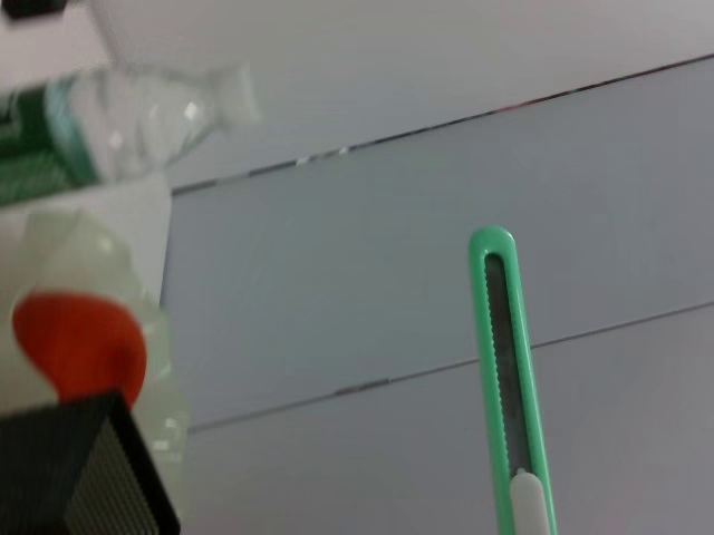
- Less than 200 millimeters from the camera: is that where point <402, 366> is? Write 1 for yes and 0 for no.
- 0
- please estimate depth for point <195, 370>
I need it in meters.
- 0.62 meters.
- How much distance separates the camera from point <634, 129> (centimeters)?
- 80 centimeters.
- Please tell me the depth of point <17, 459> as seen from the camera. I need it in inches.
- 9 inches.
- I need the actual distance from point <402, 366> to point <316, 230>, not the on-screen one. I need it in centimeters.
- 24 centimeters.
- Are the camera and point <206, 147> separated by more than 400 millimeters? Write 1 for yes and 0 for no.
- 1
